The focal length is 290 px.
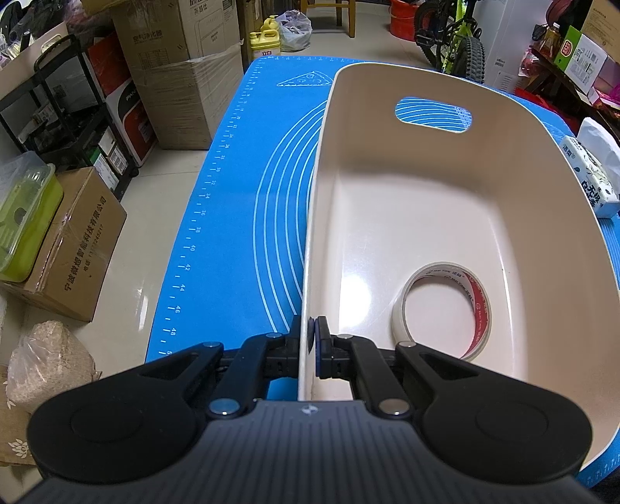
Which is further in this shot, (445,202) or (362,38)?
(362,38)

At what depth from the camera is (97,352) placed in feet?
2.032

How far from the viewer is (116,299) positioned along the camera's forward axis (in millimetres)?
696

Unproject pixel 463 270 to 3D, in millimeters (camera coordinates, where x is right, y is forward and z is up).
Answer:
(130, 221, -16)

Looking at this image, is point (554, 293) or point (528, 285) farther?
point (528, 285)

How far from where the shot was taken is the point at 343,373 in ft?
0.314

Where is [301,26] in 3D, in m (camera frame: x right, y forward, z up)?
(-0.054, 1.311, 1.322)

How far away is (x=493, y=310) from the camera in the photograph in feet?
0.730

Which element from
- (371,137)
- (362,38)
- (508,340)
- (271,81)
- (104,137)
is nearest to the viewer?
(508,340)

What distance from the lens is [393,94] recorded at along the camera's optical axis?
0.228m

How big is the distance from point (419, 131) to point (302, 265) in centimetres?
17.7

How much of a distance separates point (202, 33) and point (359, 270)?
861 mm

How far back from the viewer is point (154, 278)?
73.3 cm

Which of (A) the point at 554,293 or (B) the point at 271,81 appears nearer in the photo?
(A) the point at 554,293

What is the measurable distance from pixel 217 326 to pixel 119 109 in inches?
36.84

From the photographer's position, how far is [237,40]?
882mm

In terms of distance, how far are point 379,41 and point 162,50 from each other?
5.100 feet

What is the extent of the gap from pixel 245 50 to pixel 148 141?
56.0 cm

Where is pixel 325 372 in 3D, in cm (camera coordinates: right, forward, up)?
(0.5, 9.6, -4.3)

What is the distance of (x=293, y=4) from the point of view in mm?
1460

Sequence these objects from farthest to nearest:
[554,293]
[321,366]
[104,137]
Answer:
[104,137], [554,293], [321,366]

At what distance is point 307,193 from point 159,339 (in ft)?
0.646

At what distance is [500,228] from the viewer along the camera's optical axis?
26.0 cm
